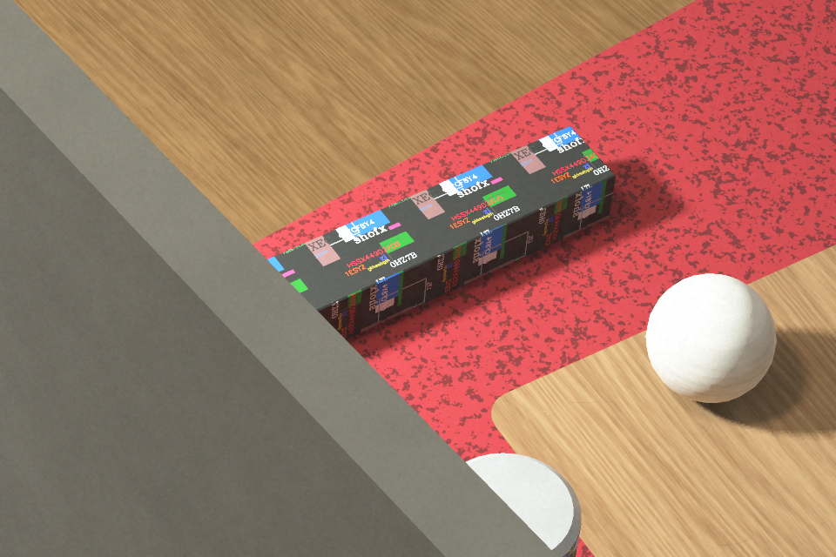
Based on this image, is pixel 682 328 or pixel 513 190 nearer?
pixel 682 328

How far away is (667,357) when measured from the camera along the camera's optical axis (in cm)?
133.4

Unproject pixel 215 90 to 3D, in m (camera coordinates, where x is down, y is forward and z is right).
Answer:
(-0.199, 2.785, -0.215)

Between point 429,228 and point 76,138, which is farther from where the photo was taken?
point 429,228

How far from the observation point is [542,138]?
143.7cm

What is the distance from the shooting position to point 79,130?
65.5cm

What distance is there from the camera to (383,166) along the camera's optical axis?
2.73 meters

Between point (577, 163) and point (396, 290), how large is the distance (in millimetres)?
129

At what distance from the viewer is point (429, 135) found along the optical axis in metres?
2.76

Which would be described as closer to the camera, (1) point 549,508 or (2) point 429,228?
(1) point 549,508

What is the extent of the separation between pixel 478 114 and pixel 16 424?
2.02m

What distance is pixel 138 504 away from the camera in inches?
28.60

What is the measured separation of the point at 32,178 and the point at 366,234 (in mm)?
714

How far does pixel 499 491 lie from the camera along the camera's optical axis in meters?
1.18

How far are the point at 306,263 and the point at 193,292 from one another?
2.449 ft

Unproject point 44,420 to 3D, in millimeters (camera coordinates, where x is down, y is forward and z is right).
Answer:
(41, 758, -108)

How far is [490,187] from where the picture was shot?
4.631ft
